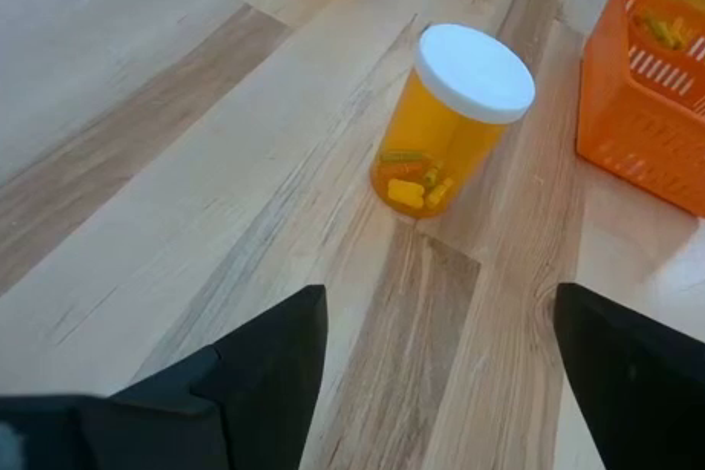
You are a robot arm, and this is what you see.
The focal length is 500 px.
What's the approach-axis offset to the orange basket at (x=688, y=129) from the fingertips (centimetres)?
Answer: 14.2 cm.
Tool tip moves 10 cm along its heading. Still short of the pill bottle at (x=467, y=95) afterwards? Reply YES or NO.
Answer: NO.
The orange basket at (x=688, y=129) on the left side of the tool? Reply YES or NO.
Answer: NO.
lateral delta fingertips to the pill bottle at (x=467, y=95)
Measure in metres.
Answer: 0.011 m to the right.
